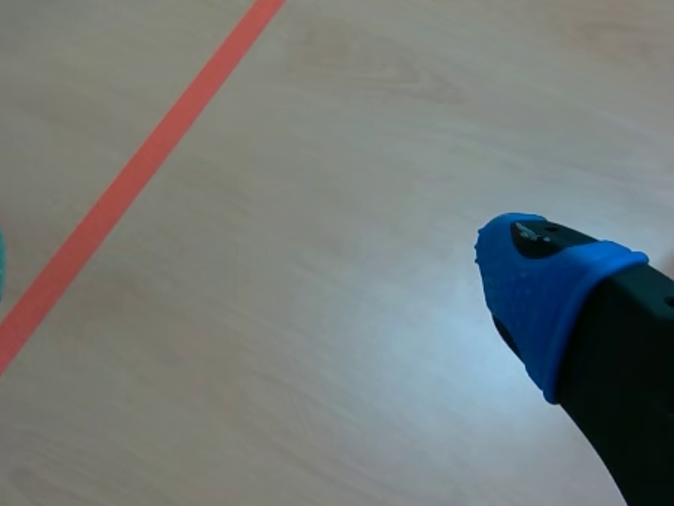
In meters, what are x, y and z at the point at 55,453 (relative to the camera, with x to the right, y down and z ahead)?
(-0.146, 0.104, 0.296)

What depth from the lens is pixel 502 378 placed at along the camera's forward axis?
326 mm

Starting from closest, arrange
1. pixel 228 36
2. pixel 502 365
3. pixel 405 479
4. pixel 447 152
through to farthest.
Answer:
pixel 405 479 → pixel 502 365 → pixel 447 152 → pixel 228 36

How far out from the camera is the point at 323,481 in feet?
0.982

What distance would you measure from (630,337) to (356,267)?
0.889ft

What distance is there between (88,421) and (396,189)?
0.225 metres

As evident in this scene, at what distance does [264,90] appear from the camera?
403mm

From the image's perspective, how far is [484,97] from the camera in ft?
1.344

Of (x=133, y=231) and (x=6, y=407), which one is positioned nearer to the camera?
(x=6, y=407)

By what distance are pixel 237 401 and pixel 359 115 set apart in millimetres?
205

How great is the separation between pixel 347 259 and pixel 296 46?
175 mm

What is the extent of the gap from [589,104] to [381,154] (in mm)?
154

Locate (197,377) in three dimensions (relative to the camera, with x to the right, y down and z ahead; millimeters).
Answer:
(-76, 68, 317)

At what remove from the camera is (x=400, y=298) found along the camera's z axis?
1.125 feet

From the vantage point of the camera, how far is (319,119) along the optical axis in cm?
39.5

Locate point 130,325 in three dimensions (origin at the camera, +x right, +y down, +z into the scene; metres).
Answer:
(-0.118, 0.041, 0.327)

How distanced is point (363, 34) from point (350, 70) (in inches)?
1.45

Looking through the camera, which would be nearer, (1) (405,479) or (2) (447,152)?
(1) (405,479)

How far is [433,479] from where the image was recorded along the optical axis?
303mm

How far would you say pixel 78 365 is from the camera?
0.315 m

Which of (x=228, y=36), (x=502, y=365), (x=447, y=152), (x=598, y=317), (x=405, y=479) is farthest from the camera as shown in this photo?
(x=228, y=36)

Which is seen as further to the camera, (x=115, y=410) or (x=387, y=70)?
(x=387, y=70)

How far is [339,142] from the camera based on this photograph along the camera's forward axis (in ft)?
1.272
